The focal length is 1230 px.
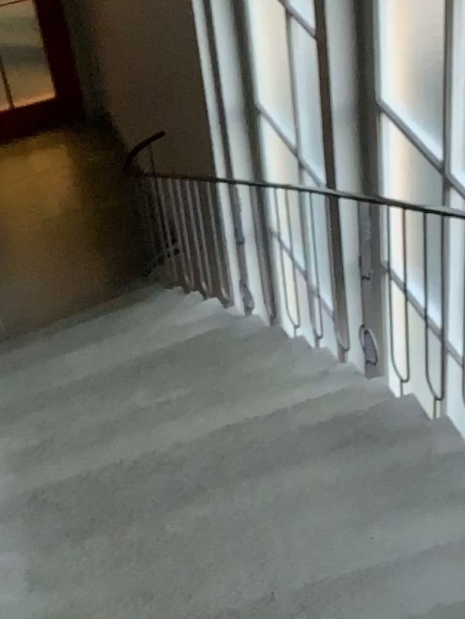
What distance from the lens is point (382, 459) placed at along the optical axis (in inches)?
160

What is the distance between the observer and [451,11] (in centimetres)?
480

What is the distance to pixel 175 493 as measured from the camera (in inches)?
161

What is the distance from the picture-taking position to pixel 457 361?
177 inches

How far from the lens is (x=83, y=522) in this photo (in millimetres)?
4007
